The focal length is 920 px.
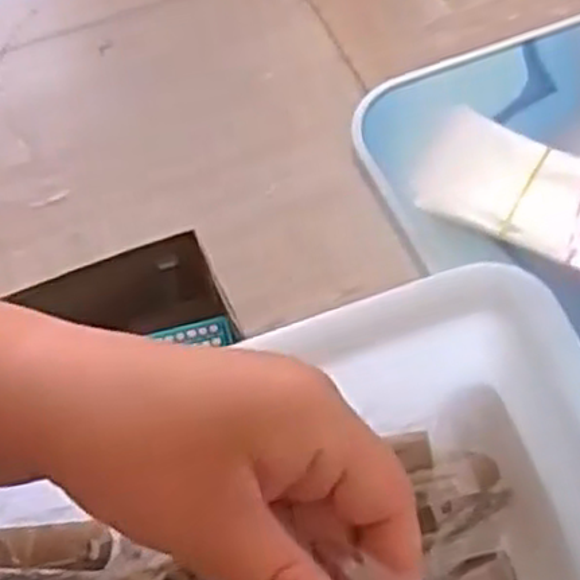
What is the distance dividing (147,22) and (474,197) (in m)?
0.95

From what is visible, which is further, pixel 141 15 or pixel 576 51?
pixel 141 15

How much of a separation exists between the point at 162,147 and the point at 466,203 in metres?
0.79

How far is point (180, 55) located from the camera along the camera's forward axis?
4.145ft

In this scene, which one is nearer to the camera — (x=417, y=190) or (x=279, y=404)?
(x=279, y=404)

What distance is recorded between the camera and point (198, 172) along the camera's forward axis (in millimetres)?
1184

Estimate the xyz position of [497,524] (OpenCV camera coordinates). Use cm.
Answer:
(9.6, 10.8, 41.8)

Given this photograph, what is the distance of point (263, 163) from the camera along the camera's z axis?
117.8 centimetres

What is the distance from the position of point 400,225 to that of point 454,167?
1.62 inches

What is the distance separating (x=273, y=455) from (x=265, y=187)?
93.6cm

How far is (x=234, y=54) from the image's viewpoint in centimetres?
124.9

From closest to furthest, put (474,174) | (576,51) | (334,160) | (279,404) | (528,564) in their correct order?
(279,404) < (528,564) < (474,174) < (576,51) < (334,160)

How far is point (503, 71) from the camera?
519mm

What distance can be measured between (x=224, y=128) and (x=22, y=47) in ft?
1.08

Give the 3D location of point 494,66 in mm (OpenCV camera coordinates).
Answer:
(116, -127, 521)

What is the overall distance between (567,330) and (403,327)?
6.6 centimetres

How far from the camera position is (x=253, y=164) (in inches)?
46.50

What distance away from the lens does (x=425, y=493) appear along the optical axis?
380 millimetres

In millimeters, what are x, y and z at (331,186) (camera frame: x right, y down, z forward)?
(53, -130, 1158)

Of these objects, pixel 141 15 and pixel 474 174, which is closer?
pixel 474 174

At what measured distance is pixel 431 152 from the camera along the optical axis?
479 millimetres

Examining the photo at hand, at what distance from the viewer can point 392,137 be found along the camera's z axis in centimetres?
49.4

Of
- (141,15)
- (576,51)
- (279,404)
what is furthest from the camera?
(141,15)
